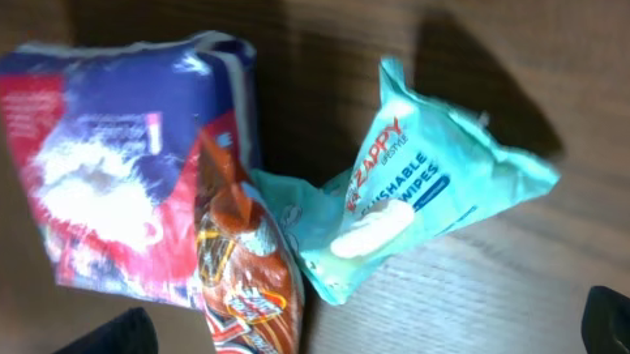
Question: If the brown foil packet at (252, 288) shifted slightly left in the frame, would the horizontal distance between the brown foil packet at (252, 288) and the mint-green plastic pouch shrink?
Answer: no

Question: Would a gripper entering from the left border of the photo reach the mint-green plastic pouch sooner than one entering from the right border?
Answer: no

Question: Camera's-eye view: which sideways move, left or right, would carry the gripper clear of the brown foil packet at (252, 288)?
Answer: right

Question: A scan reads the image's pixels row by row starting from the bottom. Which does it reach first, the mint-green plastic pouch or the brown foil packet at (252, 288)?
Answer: the brown foil packet

